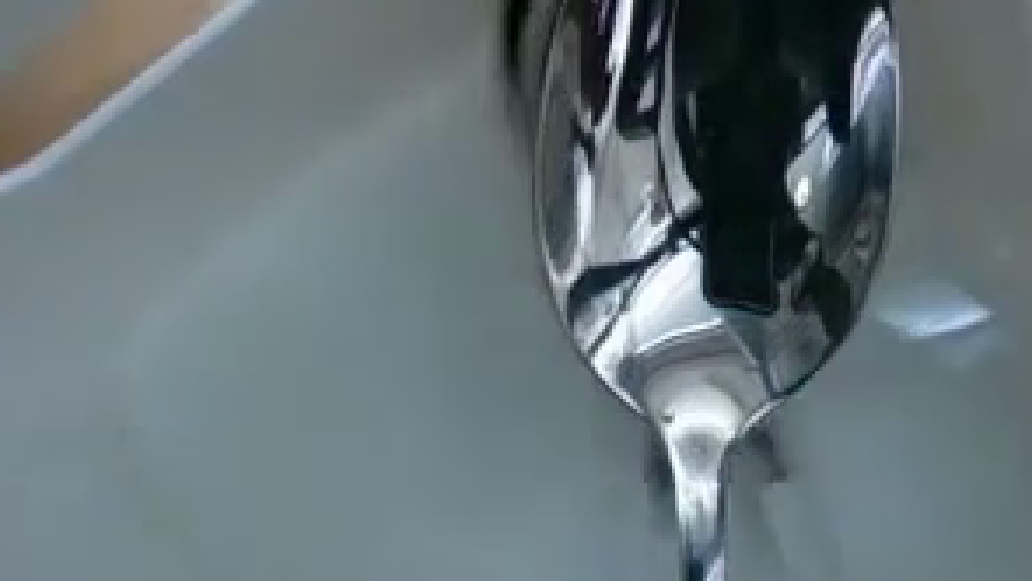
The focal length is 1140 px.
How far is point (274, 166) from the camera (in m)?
0.165
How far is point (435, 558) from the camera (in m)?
0.175
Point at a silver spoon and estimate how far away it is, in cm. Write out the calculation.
Position in the image: (711, 78)
Endpoints: (539, 236), (886, 197)
Apparent size = √((886 - 539)² + (236 - 197)²) = 349 px
Physical size ≈ 3.4 cm
Distance from the camera = focal length · physical size / apparent size = 1140 · 3.4 / 349 = 11.1 cm
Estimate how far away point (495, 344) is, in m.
0.167
